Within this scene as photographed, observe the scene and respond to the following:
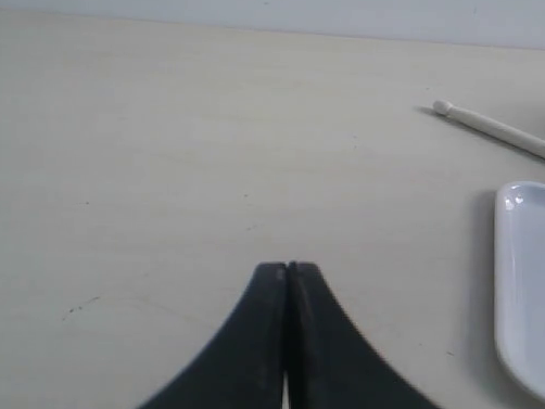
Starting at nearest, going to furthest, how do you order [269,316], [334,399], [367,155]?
[334,399]
[269,316]
[367,155]

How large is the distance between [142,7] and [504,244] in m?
0.50

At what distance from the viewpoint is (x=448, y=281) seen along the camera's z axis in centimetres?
34.5

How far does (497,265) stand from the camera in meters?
0.36

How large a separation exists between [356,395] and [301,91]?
1.605 ft

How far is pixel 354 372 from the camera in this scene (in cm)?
7.7

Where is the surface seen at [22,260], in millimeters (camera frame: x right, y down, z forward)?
(-155, 34, 341)

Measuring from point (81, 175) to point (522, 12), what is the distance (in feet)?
1.79

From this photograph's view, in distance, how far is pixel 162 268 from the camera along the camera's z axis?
1.117 ft

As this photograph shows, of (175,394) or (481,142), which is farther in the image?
(481,142)

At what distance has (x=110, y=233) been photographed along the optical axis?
36.3cm

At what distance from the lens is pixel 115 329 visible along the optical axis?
306 mm

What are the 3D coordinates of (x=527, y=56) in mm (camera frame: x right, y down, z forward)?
(308, -179, 632)

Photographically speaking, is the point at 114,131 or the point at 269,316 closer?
the point at 269,316

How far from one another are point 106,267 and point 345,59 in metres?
0.39

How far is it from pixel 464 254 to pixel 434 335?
76mm

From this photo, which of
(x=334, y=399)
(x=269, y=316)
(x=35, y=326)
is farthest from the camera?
(x=35, y=326)

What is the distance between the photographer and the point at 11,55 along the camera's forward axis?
1.835 ft

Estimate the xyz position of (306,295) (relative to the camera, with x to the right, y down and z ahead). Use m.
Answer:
(0.006, 0.017, 0.100)

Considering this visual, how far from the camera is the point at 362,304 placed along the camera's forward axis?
327 millimetres

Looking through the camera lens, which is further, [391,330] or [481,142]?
[481,142]

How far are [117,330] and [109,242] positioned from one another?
0.233 ft

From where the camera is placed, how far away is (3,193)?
38.9 cm
